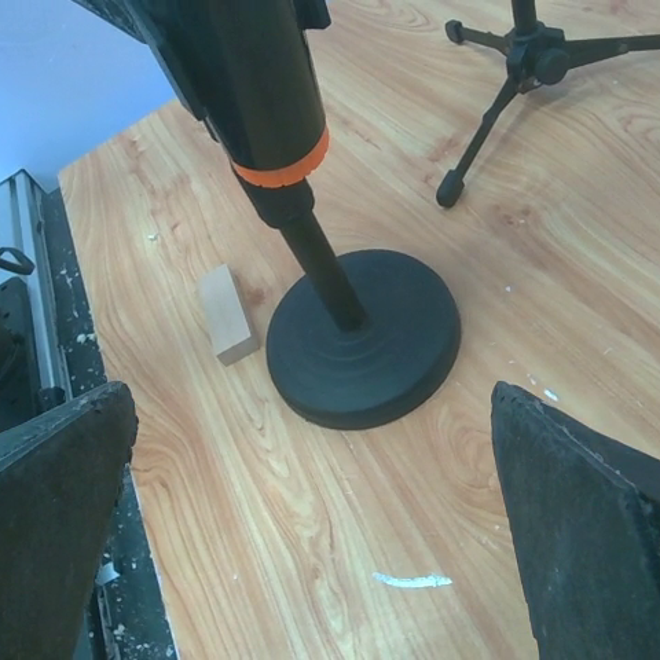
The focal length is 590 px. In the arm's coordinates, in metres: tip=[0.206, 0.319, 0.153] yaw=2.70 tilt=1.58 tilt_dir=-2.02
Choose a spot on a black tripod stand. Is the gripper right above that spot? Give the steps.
Black tripod stand: pixel (545, 55)
Where the gripper would land: (433, 573)
Offset right in the image ≈ 0.118 m
Offset up in the image ≈ 0.291 m
Image right, in the arm's axes = (cos(yaw), sin(yaw)) = (cos(2.70), sin(2.70)) = (-0.904, 0.427)
Image up, in the arm's axes = (-sin(yaw), cos(yaw)) = (-0.427, -0.904)
Move = offset right × image right + offset up × image up = 0.118 × (-0.904, 0.427) + 0.291 × (-0.427, -0.904) = (-0.231, -0.213) m
New position = tip + move = (0.206, 0.319) + (-0.231, -0.213) = (-0.025, 0.106) m
Length of the move = √((-0.231)² + (-0.213)²) = 0.314 m
Lined up (within 0.02 m)? 0.314 ≥ 0.02, so no
